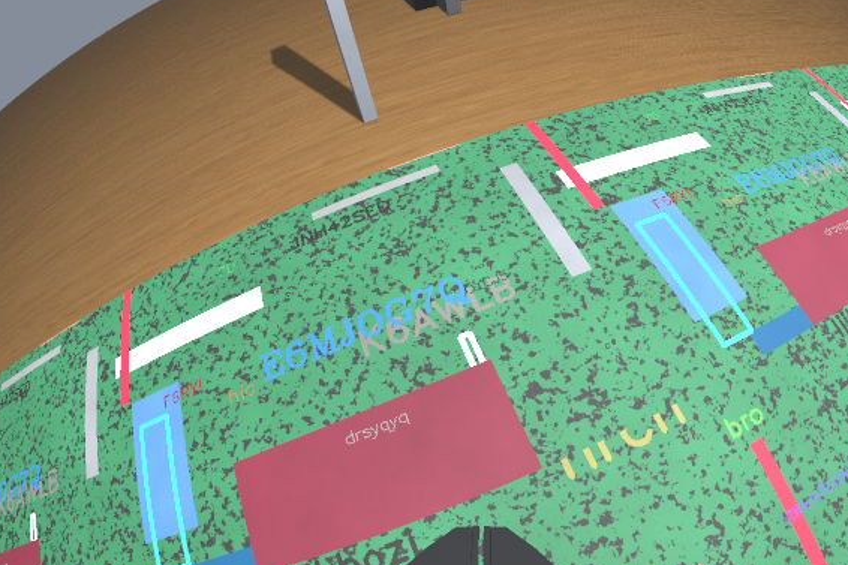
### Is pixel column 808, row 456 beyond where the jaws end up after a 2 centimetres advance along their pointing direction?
Yes.

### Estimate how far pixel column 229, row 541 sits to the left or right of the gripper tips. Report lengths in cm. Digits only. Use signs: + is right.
-9.1

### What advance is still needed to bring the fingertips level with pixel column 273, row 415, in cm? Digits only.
7.2

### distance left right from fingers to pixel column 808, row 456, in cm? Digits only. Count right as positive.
+11.9

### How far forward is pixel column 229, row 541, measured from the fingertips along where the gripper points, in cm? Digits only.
3.9

